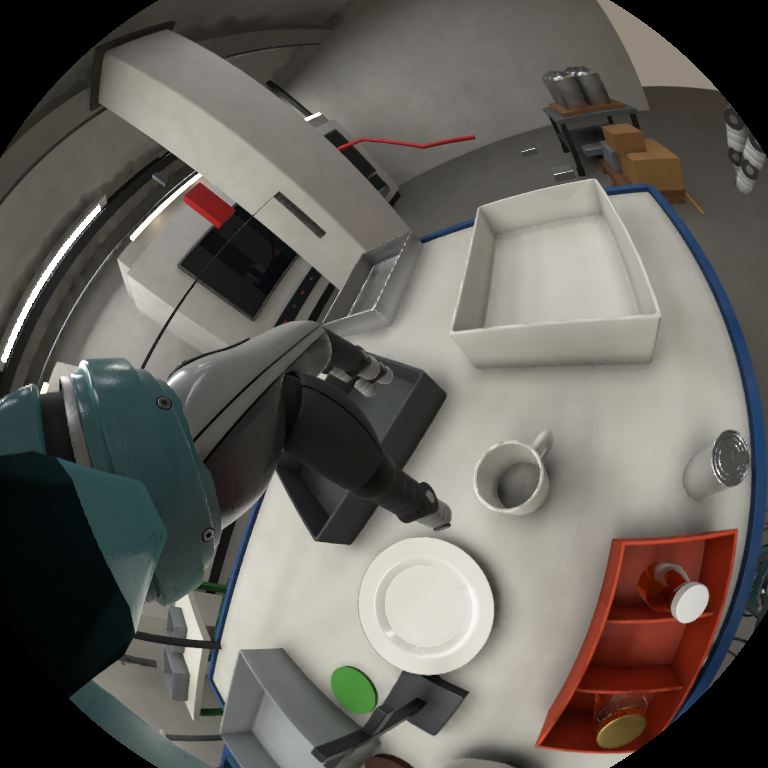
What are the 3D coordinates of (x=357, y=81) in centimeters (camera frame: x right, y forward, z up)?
(-53.4, 288.2, 610.0)

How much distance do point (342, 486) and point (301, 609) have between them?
1.993 ft

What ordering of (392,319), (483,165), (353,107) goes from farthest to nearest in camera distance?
1. (353,107)
2. (483,165)
3. (392,319)

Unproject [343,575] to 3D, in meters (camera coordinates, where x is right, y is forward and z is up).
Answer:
(-0.080, 0.433, -0.378)

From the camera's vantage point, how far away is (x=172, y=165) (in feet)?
9.763

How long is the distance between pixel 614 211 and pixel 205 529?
624mm

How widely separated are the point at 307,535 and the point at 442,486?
36.1 centimetres

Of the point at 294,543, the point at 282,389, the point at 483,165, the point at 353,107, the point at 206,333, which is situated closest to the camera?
the point at 282,389

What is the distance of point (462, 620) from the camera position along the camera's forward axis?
0.265 metres

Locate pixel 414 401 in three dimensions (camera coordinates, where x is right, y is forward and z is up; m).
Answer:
(0.051, 0.447, -0.029)

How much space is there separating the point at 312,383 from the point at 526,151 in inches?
54.62

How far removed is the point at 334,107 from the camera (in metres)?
3.554

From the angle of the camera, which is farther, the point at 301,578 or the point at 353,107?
the point at 353,107

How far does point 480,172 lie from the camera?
118.48 inches

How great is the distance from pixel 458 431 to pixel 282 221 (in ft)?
6.750

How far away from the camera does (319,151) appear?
1454 mm

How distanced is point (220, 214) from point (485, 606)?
1776 millimetres

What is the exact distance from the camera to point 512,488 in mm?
334

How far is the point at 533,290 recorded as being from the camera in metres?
0.467

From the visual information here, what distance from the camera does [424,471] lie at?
0.452 metres

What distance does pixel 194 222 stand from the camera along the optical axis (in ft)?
7.353

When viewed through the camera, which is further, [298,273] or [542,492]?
[298,273]

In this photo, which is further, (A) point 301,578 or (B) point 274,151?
(B) point 274,151
